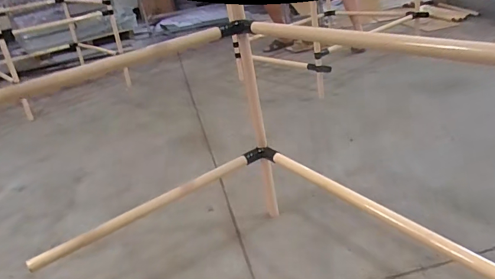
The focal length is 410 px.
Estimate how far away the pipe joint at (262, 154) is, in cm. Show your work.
Edge pixels: (242, 155), (278, 152)
Actual size ~ 9.8 cm
Apparent size = sqrt((278 - 242)**2 + (155 - 152)**2) = 36 px
Distance from the camera = focal length * actual size / apparent size = 410 * 9.8 / 36 = 111.6 cm
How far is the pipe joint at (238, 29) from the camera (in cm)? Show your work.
Edge pixels: (218, 27), (252, 22)
Actual size ~ 8.3 cm
Apparent size = sqrt((252 - 218)**2 + (27 - 22)**2) = 34 px
Distance from the camera = focal length * actual size / apparent size = 410 * 8.3 / 34 = 100.1 cm
